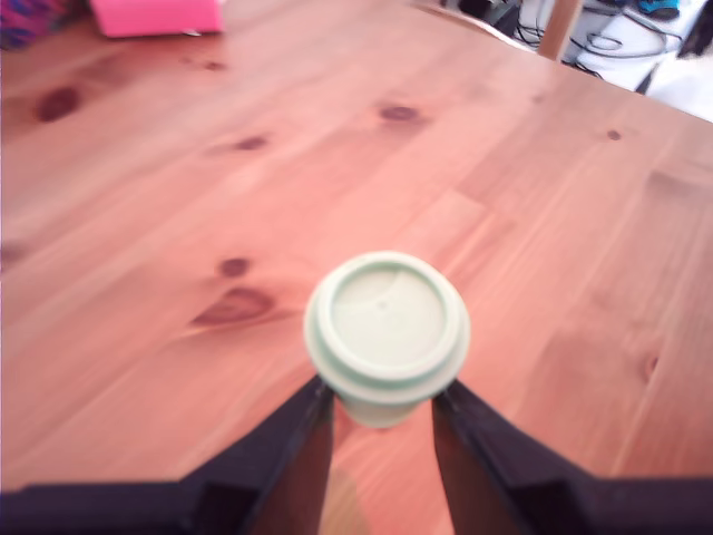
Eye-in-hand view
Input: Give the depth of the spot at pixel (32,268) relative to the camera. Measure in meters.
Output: 0.251 m
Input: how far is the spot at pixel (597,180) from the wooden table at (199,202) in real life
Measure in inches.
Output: 9.8 in
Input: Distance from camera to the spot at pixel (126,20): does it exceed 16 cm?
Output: yes
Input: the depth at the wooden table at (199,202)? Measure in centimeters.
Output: 28.9 cm
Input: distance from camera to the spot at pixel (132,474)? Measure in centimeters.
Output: 19.3 cm
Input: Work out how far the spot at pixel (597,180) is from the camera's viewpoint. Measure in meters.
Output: 0.325 m
